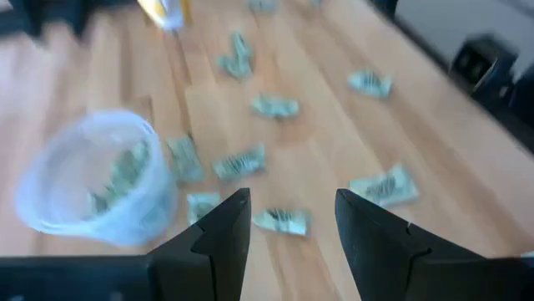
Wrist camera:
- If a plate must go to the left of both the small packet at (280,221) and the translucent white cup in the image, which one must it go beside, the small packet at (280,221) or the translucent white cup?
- the translucent white cup
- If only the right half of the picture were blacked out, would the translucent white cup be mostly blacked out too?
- no
